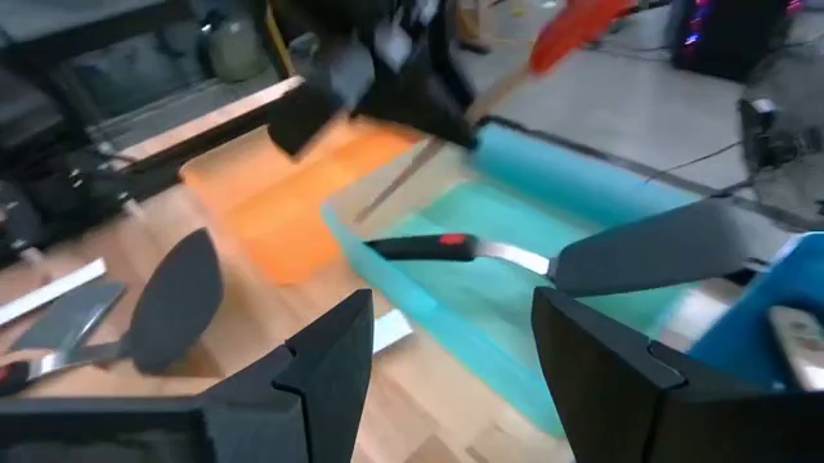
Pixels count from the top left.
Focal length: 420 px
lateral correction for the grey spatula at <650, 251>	right
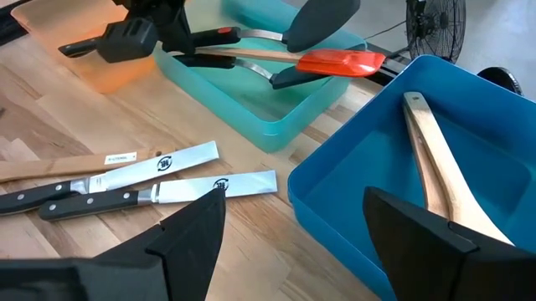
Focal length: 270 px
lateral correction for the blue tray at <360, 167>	right
